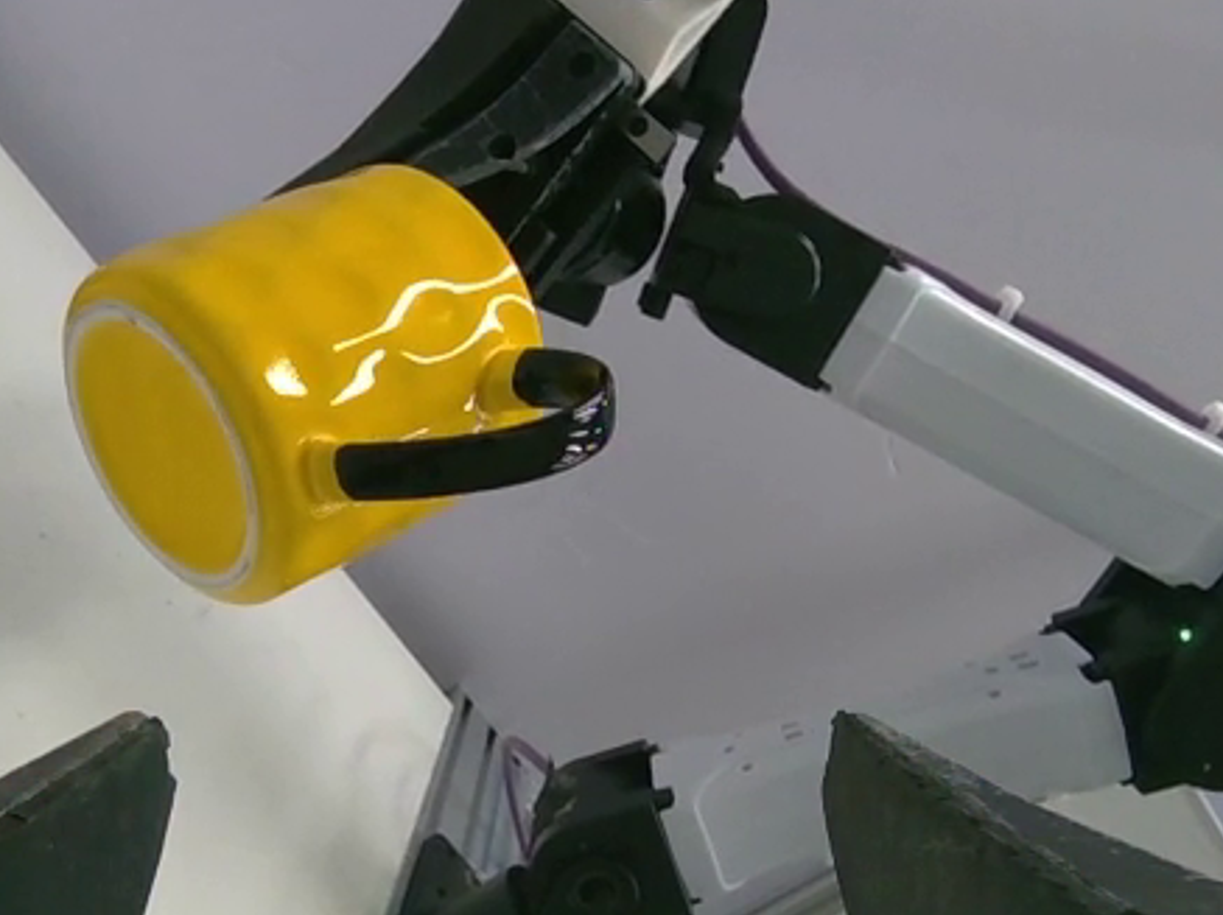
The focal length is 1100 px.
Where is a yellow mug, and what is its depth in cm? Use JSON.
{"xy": [314, 367], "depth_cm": 22.5}
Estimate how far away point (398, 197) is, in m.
0.255
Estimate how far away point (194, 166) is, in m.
0.730
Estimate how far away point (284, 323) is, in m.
0.223
